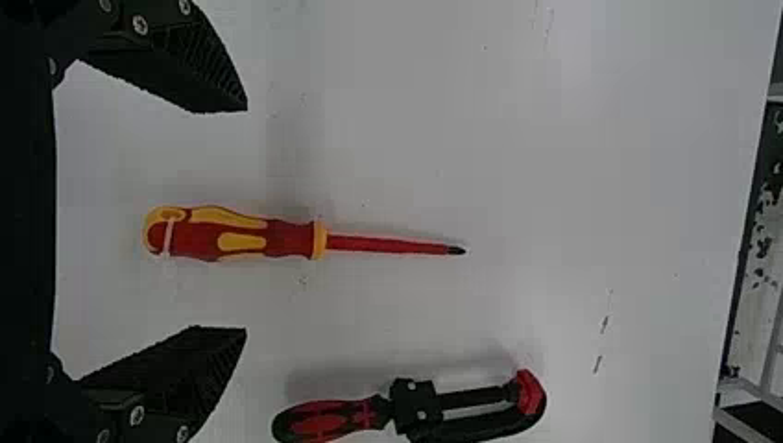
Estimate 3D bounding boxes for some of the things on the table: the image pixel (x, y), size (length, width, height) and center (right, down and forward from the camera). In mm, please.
- red yellow screwdriver: [204, 233], [185, 28, 32], [-46, 8, 249] mm

